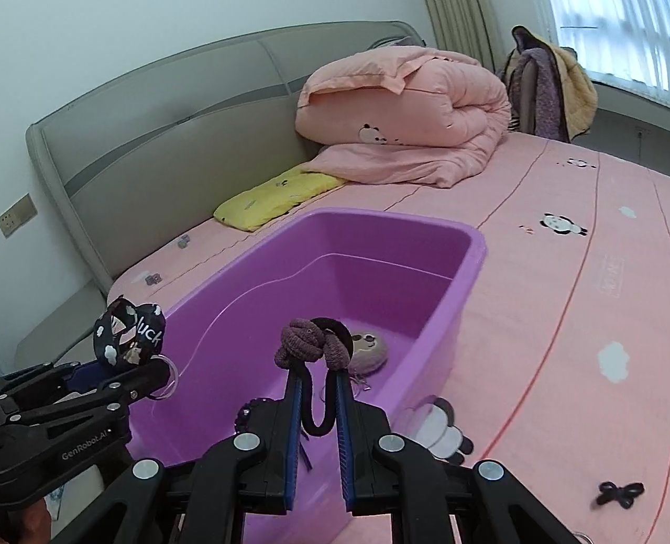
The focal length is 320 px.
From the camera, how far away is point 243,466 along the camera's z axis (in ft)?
0.221

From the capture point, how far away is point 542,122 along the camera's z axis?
121.0cm

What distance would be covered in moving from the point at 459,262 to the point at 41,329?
4.489 feet

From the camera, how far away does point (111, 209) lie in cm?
83.8

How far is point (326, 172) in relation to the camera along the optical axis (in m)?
1.069

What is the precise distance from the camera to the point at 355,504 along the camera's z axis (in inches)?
2.41

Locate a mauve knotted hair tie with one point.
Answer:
[309, 346]

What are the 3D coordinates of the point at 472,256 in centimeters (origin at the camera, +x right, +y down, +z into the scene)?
(12.6, -1.6, 27.9)

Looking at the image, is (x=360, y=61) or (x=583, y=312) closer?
(x=583, y=312)

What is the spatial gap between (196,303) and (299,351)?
0.802ft

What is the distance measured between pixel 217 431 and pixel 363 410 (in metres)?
0.346

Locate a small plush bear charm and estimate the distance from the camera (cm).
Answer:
(367, 350), 41.0 cm

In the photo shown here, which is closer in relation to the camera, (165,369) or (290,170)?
(165,369)

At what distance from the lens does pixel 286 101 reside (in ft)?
3.661

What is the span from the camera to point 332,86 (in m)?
0.884

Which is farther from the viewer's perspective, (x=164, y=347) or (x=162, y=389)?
(x=164, y=347)

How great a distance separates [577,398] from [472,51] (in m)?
2.304

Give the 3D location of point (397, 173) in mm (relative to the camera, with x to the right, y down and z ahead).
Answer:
(196, -308, 959)

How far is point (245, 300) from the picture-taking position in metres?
0.383
